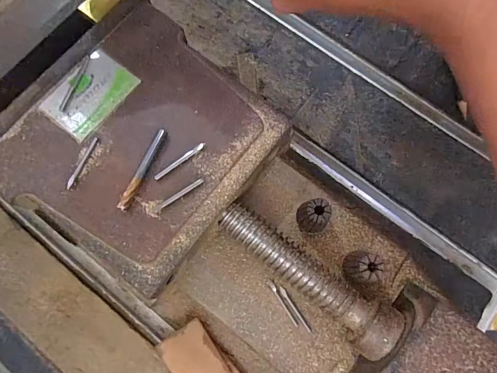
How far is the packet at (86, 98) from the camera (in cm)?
19.8
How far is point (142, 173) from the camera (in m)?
0.183
